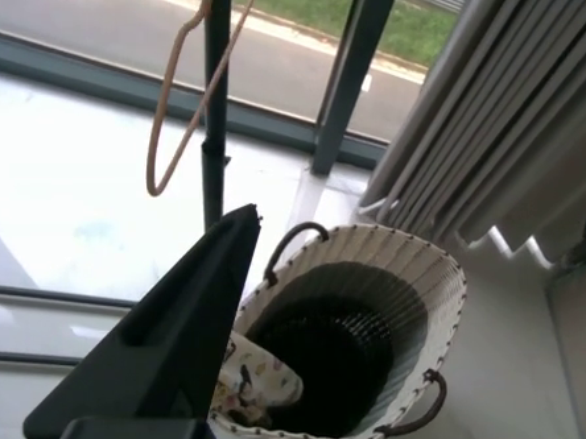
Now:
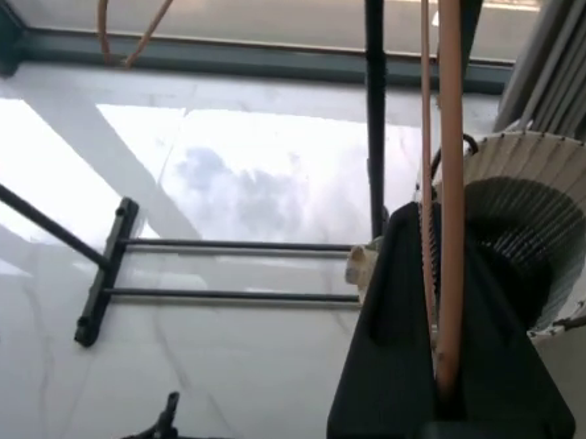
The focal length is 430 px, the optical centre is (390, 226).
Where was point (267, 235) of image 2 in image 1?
[89, 285]
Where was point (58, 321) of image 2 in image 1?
out of view
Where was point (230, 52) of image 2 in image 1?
[86, 68]
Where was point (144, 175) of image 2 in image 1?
out of view
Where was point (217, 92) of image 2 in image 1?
[59, 109]
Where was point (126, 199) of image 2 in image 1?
out of view
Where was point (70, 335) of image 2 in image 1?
out of view
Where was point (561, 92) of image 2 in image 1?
[423, 183]
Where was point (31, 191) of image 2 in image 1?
out of view
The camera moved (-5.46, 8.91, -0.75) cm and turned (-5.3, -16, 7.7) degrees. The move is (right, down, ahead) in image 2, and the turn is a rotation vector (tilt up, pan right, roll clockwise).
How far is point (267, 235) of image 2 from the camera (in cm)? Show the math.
Match in image 1: (89, 285)
Lens distortion: too large to triangulate
Estimated depth ≈ 117.1 cm
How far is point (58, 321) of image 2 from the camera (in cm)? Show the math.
Match in image 1: out of view, so can't triangulate
Estimated depth ≈ 104.8 cm
